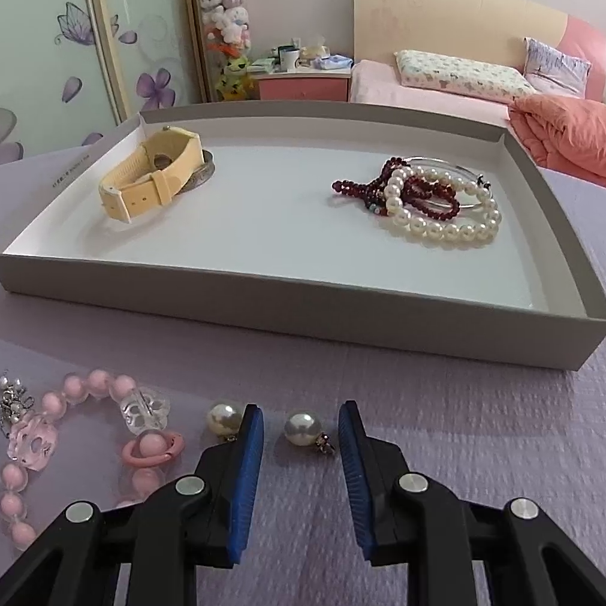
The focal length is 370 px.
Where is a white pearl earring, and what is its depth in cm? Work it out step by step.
Location: (303, 428)
Opposite edges: (285, 424), (328, 436)
Apparent size = √((328 − 285)² + (436 − 424)²) = 45 px
Actual size ≈ 1.5 cm
Depth = focal length × actual size / apparent size = 370 × 1.5 / 45 = 12.3 cm
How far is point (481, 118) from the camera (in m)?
1.092
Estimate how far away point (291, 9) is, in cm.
143.6
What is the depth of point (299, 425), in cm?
11.8
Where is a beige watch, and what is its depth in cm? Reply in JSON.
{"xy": [150, 177], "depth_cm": 19.1}
